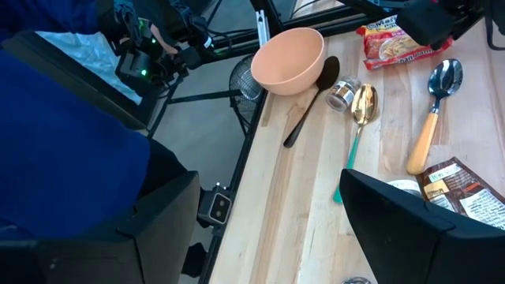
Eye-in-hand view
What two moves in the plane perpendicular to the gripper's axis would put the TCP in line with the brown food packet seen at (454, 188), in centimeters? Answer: 22.2 centimeters to the right, 9.9 centimeters down
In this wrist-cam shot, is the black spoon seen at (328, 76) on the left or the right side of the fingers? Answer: right
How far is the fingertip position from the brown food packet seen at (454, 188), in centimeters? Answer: 28.9 centimeters
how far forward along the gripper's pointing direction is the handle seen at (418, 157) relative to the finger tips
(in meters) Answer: 0.220 meters
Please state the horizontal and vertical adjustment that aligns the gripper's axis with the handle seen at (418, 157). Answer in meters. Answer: 0.217 meters to the right, 0.088 meters down
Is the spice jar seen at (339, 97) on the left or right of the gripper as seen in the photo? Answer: right
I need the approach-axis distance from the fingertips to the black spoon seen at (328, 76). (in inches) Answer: 16.2 inches
